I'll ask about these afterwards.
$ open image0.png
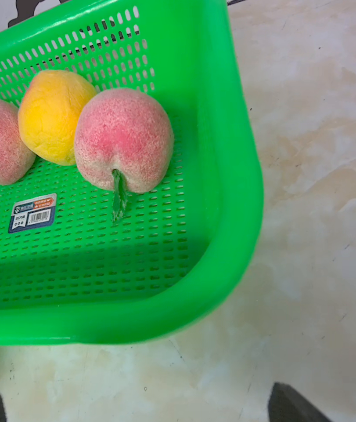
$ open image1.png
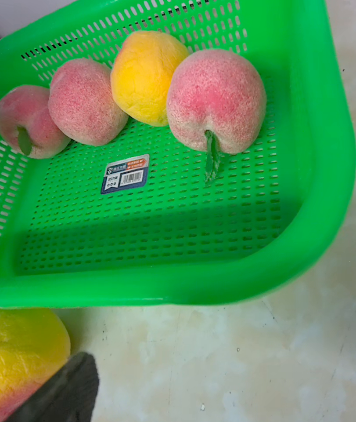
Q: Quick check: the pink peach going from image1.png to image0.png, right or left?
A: left
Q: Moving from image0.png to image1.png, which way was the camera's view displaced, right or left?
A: left
